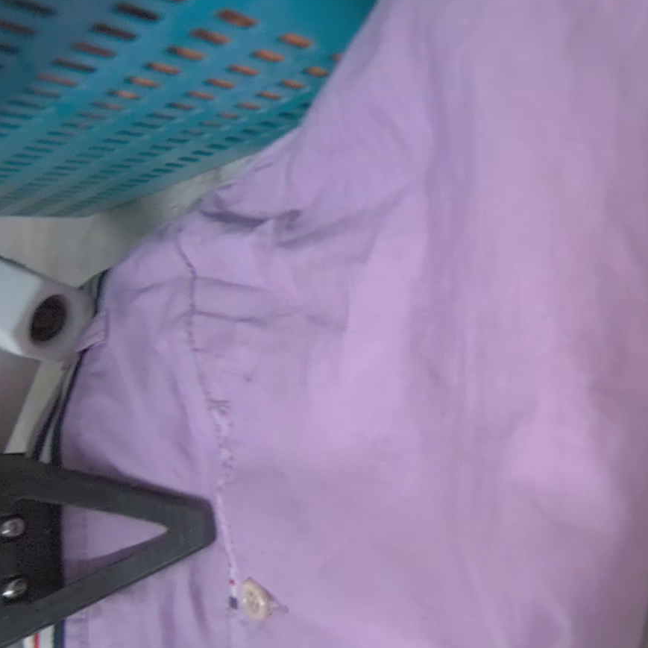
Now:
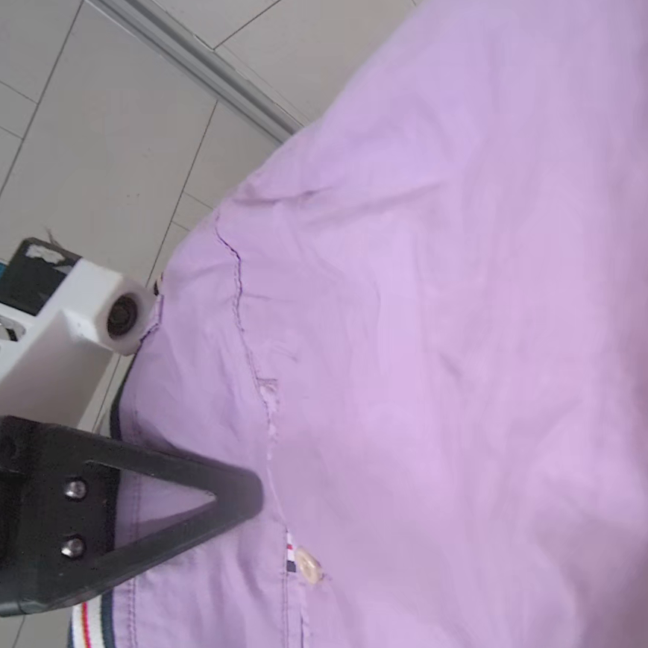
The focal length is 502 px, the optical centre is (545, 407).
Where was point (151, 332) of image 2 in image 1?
moved
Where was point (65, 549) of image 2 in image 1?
moved
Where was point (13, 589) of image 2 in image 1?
moved
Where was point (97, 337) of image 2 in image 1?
moved
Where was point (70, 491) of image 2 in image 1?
moved
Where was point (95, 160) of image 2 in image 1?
out of view
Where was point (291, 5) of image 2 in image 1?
out of view
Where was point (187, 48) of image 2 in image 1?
out of view
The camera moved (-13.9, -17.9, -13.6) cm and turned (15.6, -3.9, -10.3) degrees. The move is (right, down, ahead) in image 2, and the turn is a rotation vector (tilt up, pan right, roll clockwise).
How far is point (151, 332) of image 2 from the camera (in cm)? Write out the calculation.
Match in image 1: it moved, so can't triangulate
Depth by eye ≈ 22.3 cm
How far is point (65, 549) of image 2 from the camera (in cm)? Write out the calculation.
Match in image 1: it moved, so can't triangulate
Depth by eye ≈ 20.9 cm
